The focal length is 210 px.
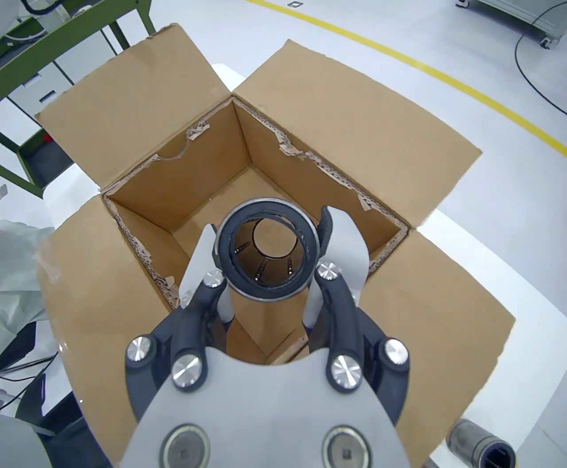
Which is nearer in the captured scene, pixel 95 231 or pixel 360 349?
pixel 360 349

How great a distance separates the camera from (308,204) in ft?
1.202

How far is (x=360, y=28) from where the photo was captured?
1.625 m

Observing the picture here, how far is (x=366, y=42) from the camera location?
154.9 centimetres

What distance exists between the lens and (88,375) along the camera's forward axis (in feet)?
0.619

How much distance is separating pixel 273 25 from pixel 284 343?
2310 mm

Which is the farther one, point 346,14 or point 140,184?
point 346,14

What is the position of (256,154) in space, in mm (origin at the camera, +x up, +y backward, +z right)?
(131, -387, -35)

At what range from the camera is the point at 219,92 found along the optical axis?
29.9 cm

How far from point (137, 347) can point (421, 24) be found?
2.703 meters

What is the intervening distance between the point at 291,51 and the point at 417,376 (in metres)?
0.414

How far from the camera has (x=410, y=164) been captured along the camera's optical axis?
220mm

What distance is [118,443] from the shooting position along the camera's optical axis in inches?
6.54

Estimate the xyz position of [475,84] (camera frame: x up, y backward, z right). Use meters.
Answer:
(0.994, -1.326, 1.418)

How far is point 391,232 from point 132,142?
13.39 inches

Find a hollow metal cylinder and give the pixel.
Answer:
(268, 251)

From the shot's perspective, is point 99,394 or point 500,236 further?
point 500,236

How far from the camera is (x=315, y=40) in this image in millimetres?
1582
